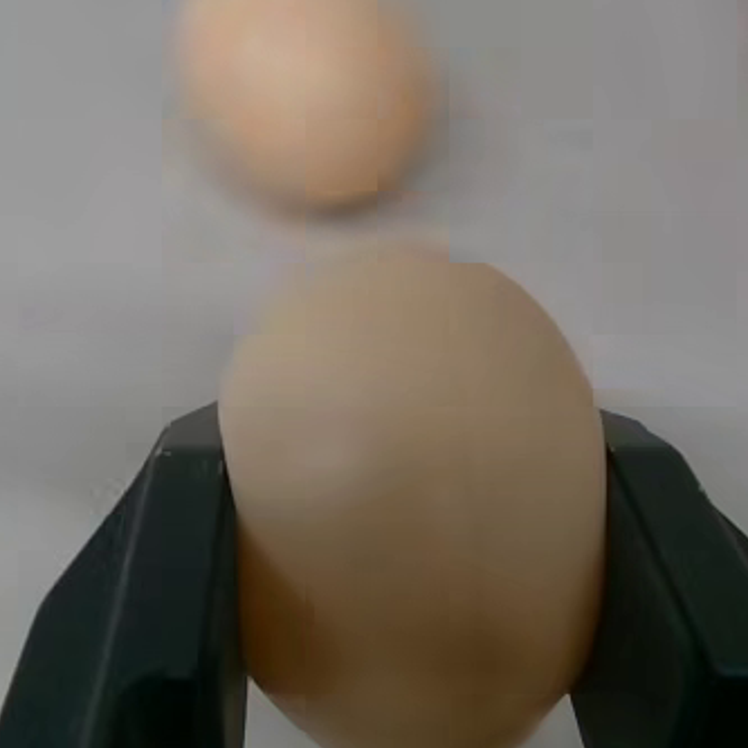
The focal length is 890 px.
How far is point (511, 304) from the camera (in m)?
0.074
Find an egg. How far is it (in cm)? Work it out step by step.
Location: (412, 436)
Edge pixels: (240, 528), (604, 491)
Size in pixels = √((604 - 240)² + (528 - 491)²) = 366 px
True size ≈ 3.0 cm
Depth = focal length × true size / size in pixels = 890 × 3.0 / 366 = 7.3 cm
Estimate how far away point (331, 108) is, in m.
0.137
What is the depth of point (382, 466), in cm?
6.7
